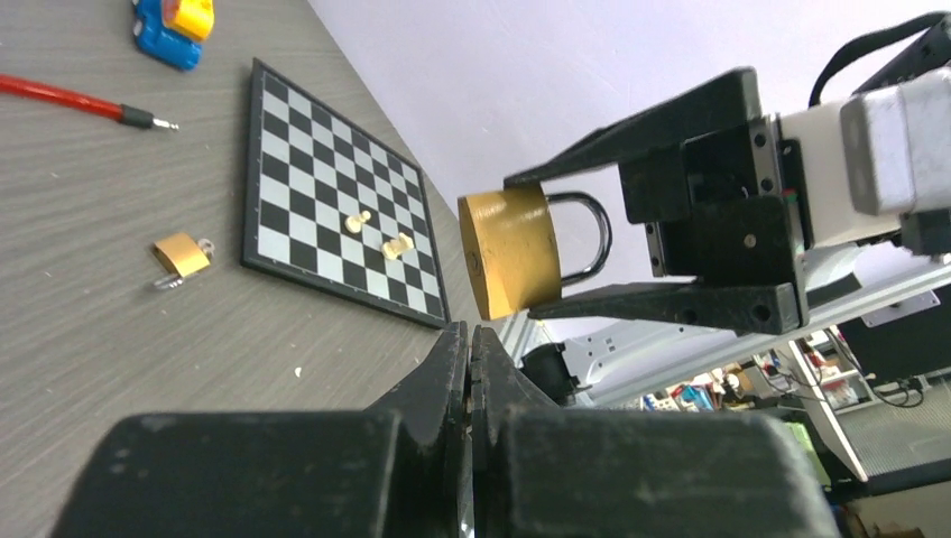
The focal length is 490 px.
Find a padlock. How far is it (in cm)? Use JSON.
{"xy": [506, 226], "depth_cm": 25.2}
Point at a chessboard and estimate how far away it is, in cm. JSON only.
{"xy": [328, 174], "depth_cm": 62.9}
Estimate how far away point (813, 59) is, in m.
0.710
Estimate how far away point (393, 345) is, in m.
0.606
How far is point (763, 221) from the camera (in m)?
0.216
